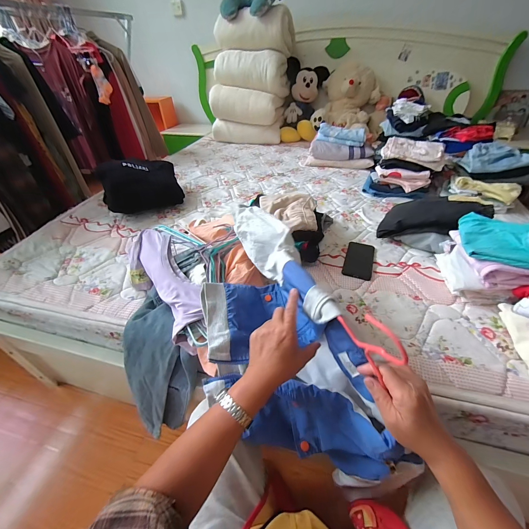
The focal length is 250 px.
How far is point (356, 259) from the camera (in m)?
0.754
